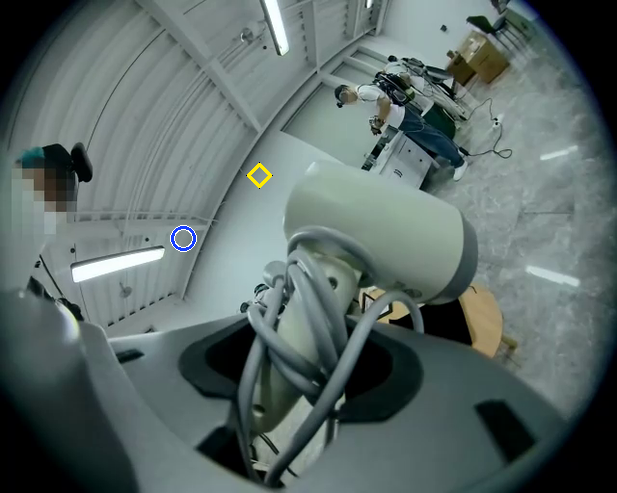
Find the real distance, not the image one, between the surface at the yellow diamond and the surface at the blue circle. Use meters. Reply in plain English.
About 1.61 metres apart.
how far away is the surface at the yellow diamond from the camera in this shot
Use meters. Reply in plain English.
Roughly 2.12 metres from the viewpoint.
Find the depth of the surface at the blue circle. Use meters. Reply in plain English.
Approximately 2.02 metres.
